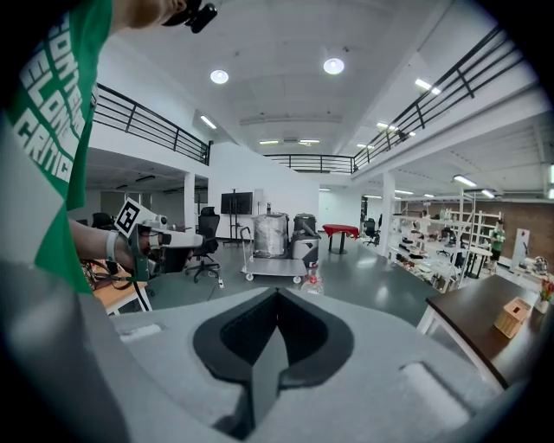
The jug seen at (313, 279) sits 126 centimetres from the camera.
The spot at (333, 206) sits 641 centimetres from the camera.
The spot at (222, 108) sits 459 centimetres from the camera.
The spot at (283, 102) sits 476 centimetres from the camera.
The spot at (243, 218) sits 417 centimetres from the camera.
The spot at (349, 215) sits 634 centimetres from the camera.
